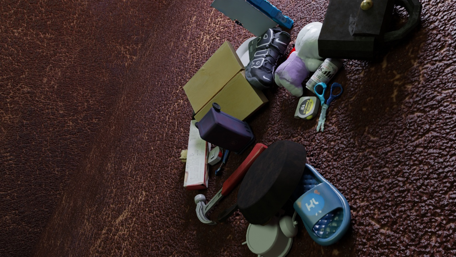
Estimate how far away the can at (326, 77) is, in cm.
84.7
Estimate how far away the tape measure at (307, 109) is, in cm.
86.6
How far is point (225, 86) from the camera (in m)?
1.063
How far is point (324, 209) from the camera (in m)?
0.671
